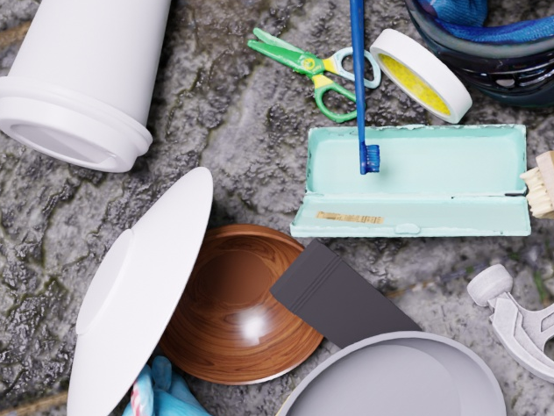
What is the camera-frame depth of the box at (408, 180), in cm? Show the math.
Opposite edges: (290, 223), (530, 220)
True span across the view: about 19.7 cm
Span in the image = sqrt((530 - 290)^2 + (223 - 220)^2) = 240 px
Focal length: about 800 px
Distance from the camera = focal length * true span / span in the image = 800 * 19.7 / 240 = 65.7 cm
